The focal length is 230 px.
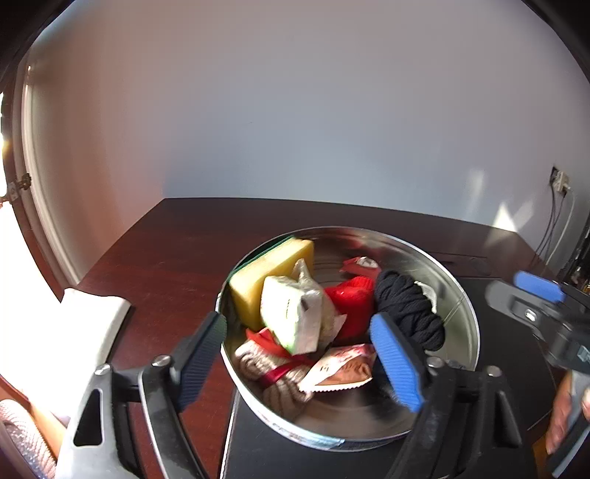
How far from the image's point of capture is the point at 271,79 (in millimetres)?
379

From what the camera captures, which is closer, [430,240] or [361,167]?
[430,240]

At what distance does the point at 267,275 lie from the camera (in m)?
0.221

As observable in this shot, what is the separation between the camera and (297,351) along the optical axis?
0.164 metres

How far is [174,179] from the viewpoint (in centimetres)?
52.0

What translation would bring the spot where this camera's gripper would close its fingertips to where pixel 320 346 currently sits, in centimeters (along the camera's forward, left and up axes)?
(5.0, -2.1, -4.3)

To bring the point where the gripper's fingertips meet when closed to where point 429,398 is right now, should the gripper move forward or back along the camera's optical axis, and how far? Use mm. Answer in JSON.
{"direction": "back", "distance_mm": 78}

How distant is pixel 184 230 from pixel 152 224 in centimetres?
11.0

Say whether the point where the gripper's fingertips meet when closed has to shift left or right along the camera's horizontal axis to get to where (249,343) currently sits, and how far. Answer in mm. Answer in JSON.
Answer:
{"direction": "left", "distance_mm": 35}

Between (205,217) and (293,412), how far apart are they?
0.440 meters

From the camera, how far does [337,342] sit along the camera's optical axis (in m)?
0.196

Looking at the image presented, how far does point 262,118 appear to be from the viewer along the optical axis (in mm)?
434

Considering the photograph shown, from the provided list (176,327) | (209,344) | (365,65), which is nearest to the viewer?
(209,344)

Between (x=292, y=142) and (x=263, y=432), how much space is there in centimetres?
51.5

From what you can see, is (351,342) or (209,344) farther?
(351,342)

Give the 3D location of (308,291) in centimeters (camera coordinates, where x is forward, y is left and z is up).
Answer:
(16.7, -0.9, -2.7)

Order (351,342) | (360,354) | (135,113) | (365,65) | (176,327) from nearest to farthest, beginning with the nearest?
(360,354) < (351,342) < (176,327) < (365,65) < (135,113)

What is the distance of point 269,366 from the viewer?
152 millimetres

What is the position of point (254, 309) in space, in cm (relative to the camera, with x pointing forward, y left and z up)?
(20.9, 3.9, -5.2)

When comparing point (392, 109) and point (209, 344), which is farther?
point (392, 109)

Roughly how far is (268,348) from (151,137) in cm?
59.2

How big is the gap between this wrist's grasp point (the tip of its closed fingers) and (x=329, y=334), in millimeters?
65

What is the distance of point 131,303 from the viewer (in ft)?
0.855

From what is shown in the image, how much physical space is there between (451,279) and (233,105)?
1.717ft

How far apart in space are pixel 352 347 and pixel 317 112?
1.505ft

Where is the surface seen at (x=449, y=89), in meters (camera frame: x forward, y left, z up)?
(0.341, -0.368, 0.398)

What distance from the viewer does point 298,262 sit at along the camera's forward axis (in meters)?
0.230
